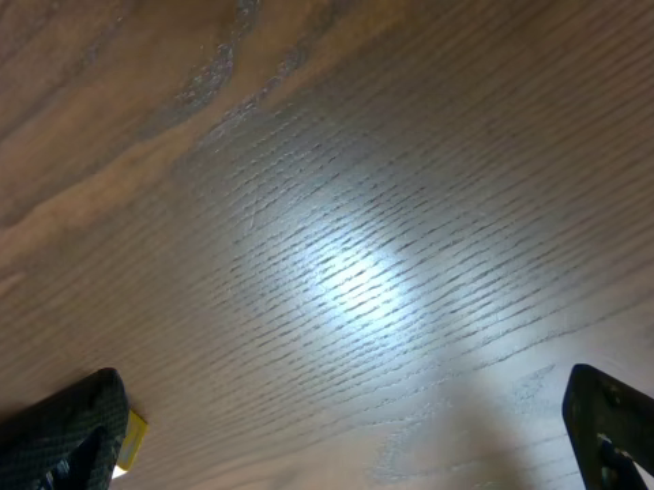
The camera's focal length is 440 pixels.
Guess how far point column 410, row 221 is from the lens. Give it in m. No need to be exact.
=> I'd estimate 0.18 m.
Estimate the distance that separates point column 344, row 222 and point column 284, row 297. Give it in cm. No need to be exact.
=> ~5 cm
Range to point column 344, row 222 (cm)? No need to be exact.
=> 19 cm, roughly.
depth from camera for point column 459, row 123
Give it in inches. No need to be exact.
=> About 6 in from the camera.
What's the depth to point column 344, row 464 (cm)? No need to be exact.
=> Maybe 26 cm.
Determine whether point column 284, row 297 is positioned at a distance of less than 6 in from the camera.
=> No.
